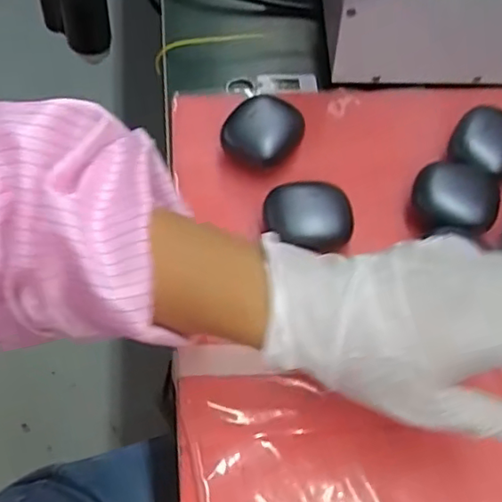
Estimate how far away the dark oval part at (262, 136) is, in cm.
41.1
